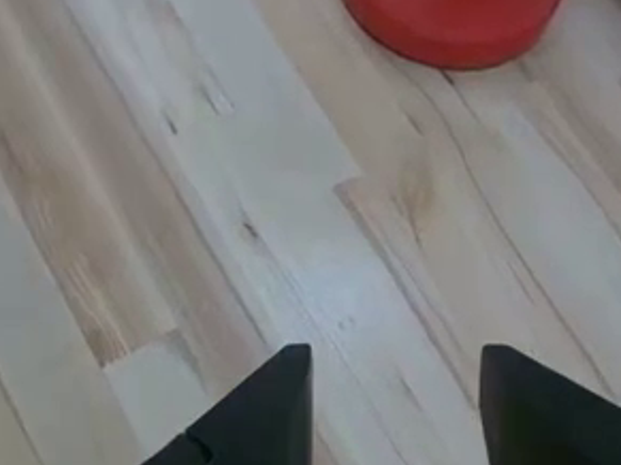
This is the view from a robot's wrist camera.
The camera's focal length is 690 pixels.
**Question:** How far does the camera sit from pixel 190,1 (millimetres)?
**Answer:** Approx. 427mm.

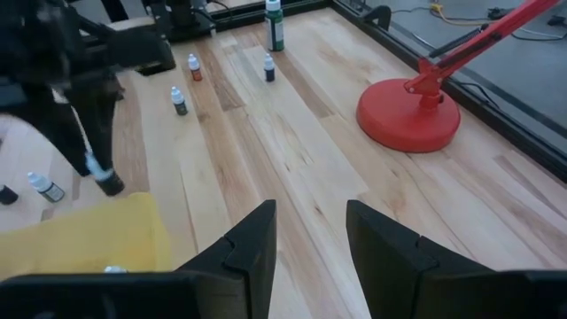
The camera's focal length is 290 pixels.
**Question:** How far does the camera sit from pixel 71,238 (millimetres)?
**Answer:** Approx. 280mm.

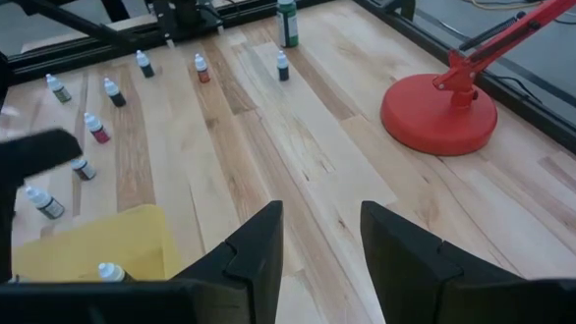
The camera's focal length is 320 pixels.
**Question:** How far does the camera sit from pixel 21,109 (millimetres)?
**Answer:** Approx. 551mm.

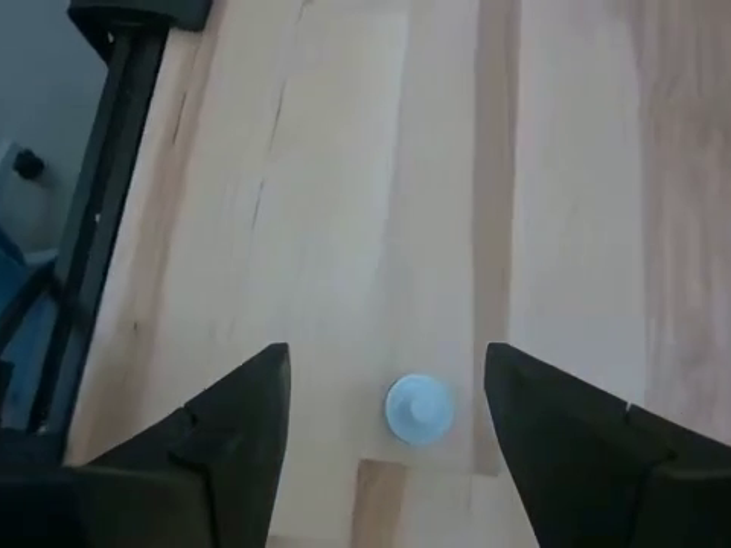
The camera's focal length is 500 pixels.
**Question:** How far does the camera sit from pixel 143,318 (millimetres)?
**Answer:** Approx. 170mm.

